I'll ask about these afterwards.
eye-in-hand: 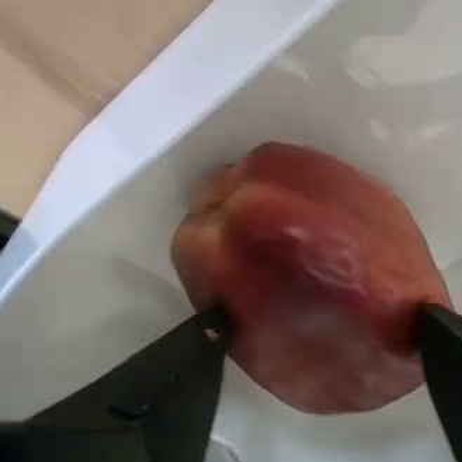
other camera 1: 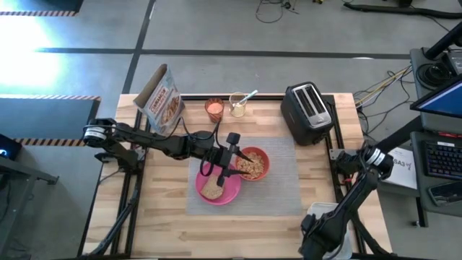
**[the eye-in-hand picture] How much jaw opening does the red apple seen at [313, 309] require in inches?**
2.1

